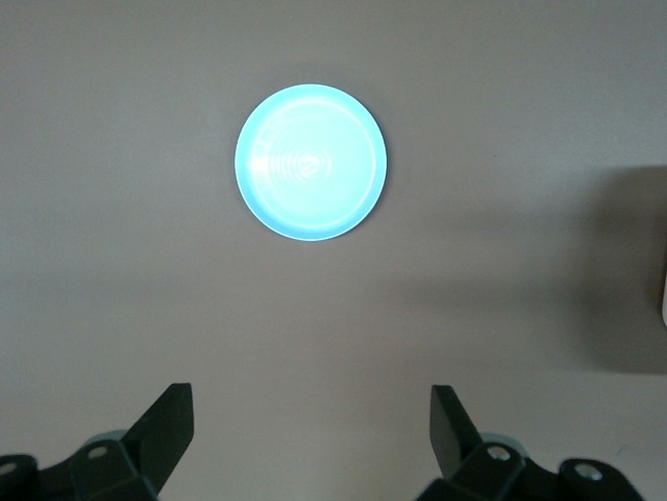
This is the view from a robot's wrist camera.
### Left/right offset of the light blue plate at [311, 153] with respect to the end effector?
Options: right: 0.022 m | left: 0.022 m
left: 0.022 m

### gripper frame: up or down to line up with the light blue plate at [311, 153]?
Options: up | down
up

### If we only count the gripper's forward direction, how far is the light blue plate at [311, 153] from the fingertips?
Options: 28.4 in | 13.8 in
13.8 in

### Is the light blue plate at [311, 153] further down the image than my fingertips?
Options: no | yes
no

